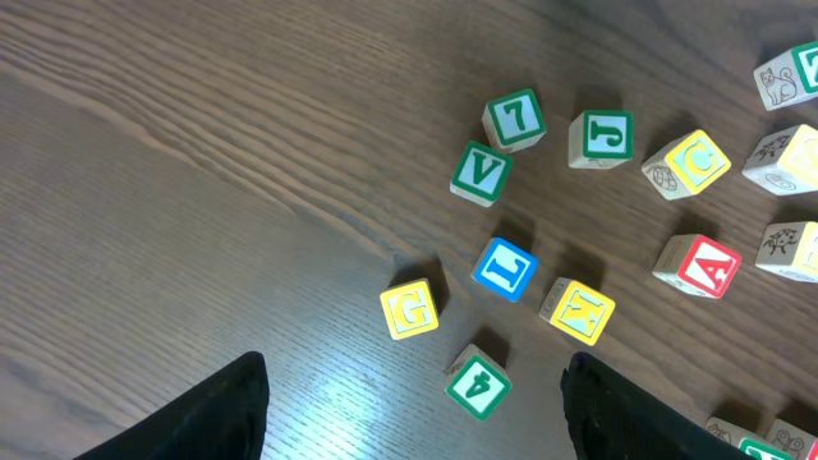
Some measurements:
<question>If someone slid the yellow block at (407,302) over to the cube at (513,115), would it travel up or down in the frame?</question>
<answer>up</answer>
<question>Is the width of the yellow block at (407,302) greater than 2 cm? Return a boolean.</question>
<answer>true</answer>
